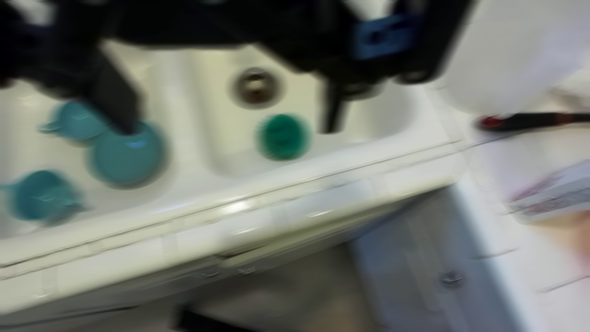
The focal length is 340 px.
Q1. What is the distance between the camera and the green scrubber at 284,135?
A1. 706mm

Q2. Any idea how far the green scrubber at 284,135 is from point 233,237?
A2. 292mm

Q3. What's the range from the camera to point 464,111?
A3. 556mm

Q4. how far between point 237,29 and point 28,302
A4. 525mm

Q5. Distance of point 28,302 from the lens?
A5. 434mm

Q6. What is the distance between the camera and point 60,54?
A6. 90mm

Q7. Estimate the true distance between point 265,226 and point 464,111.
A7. 374mm

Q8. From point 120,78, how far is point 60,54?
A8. 53mm

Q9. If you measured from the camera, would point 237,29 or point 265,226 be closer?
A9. point 237,29

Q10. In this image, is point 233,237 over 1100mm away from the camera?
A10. no

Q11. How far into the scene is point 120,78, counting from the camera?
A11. 141mm

